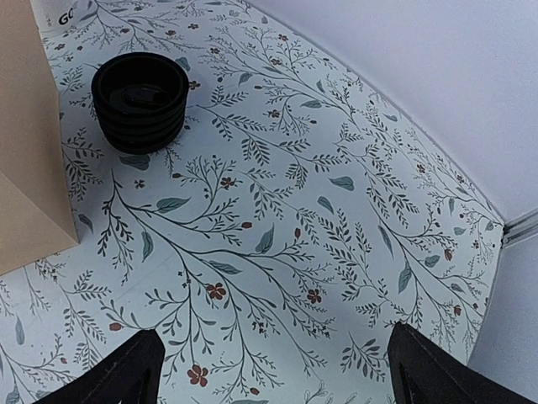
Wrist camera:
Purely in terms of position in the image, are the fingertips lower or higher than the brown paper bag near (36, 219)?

The fingertips are lower in the image.

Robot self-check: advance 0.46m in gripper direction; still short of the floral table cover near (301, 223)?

no

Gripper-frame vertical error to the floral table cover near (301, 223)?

Go 5.5cm down.

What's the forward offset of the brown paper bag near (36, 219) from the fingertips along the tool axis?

The brown paper bag near (36, 219) is 6.9cm ahead.

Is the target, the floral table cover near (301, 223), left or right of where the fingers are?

From what I can see, right.

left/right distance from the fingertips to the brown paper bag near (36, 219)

It comes to 16.2cm to the left.

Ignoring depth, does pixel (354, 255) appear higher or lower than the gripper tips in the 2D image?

In the 2D image, pixel (354, 255) appears higher than the gripper tips.

